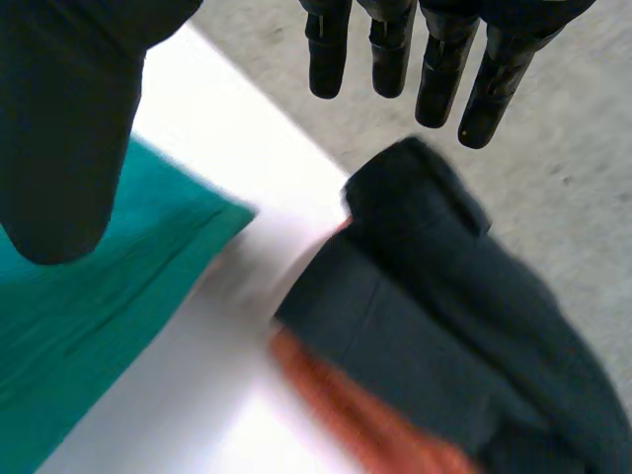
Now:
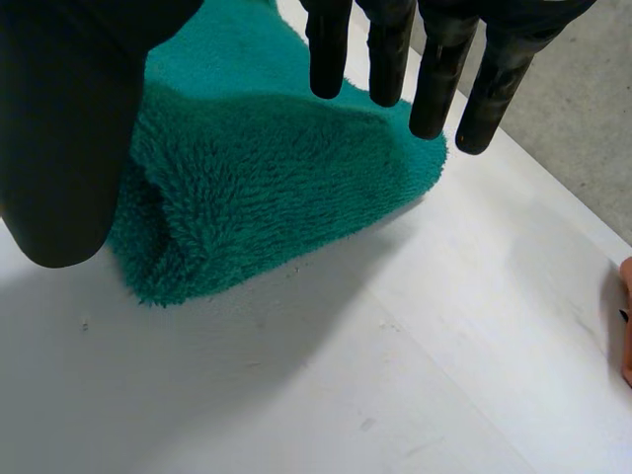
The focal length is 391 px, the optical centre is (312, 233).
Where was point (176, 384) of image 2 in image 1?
out of view
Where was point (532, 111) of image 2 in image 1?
[292, 77]
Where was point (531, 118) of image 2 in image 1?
[292, 85]
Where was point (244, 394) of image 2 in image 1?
out of view
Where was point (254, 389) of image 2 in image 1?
out of view
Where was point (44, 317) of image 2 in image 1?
out of view
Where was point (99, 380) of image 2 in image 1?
out of view
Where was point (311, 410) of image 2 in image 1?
out of view
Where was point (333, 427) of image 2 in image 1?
out of view
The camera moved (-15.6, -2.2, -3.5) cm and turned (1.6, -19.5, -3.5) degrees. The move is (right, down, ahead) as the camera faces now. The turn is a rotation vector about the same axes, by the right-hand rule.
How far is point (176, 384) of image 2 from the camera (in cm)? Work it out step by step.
Same point in image 1: out of view, so can't triangulate
Estimated depth: about 10.4 cm
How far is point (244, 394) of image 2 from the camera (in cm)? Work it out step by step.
Same point in image 1: out of view, so can't triangulate
Estimated depth: about 11.2 cm
